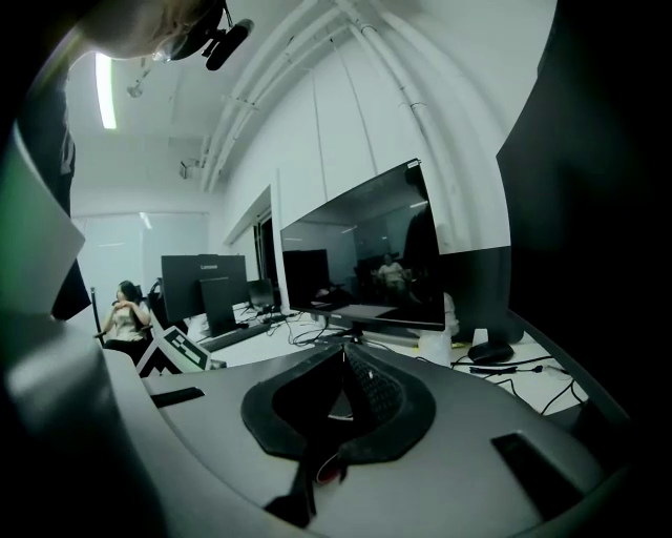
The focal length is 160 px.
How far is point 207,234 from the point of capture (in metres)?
2.371

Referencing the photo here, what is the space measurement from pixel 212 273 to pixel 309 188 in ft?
2.489

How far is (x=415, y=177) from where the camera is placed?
286 mm

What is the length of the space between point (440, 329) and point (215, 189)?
377.6 cm

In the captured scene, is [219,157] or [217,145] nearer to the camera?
[217,145]

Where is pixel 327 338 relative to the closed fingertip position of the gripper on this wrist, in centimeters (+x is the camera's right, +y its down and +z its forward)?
(-4.6, 18.3, 39.8)

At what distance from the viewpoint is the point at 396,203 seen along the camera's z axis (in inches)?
12.69

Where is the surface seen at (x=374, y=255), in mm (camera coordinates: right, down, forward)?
(75, -30, 375)

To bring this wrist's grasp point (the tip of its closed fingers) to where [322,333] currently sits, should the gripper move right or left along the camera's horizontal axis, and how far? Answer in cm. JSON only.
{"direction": "left", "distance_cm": 7.2}

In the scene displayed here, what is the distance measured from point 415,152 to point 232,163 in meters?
3.061

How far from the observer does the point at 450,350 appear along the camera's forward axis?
28.0 centimetres

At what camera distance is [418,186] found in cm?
28.5

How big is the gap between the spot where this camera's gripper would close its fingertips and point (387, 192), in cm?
33.5

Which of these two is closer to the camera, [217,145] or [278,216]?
[278,216]

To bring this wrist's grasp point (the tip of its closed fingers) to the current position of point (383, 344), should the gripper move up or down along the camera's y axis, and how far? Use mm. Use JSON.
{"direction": "down", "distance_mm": 180}

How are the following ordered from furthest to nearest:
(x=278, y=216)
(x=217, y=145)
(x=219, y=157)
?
1. (x=219, y=157)
2. (x=217, y=145)
3. (x=278, y=216)

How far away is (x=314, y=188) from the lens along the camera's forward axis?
2.768 ft

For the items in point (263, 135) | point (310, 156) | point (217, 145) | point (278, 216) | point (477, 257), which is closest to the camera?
point (477, 257)

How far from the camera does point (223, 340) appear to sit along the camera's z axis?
0.557 metres

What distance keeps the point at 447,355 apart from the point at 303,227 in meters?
0.569

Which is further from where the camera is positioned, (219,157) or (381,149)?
(219,157)

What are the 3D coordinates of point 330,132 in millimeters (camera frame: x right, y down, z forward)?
(-71, -762, 735)

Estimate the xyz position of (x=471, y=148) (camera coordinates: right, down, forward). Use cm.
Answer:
(40.7, -37.8, 34.5)

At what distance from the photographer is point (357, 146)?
25.10 inches

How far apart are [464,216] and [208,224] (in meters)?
3.532

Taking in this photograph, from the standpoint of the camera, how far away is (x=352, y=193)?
0.399m

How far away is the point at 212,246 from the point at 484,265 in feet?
11.395
